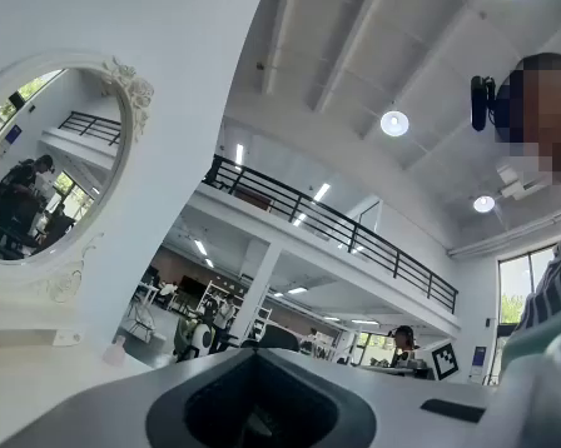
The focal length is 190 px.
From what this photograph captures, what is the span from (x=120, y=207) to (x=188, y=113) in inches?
20.84

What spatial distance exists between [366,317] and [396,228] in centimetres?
281.8

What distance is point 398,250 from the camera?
166.94 inches

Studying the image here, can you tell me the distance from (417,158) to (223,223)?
5304 mm

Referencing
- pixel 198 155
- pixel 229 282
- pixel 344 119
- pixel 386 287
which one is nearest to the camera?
pixel 198 155

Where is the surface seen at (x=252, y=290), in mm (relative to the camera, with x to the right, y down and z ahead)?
(-432, 1040, 2780)

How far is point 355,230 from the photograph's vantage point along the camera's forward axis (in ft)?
13.238

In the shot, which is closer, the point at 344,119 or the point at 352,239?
the point at 352,239

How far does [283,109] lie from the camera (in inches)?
187.06

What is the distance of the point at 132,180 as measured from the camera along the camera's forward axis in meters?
0.624

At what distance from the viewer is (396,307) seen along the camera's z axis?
3.503 metres

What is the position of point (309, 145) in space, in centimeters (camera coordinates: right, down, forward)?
(75.2, -198.2, 472.7)

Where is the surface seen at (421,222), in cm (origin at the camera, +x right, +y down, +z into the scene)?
(420.9, -17.8, 509.6)

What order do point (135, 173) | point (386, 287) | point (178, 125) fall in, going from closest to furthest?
point (135, 173)
point (178, 125)
point (386, 287)

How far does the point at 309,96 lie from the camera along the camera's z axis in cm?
469.2

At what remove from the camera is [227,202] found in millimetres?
3159

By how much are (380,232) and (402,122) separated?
2657 mm

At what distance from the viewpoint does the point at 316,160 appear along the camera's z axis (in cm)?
476.3

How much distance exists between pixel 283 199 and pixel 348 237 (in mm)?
1596

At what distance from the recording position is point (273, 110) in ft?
15.400

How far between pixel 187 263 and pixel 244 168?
4.053 m

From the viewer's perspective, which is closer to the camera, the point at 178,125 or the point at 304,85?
the point at 178,125

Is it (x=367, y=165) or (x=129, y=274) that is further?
(x=367, y=165)
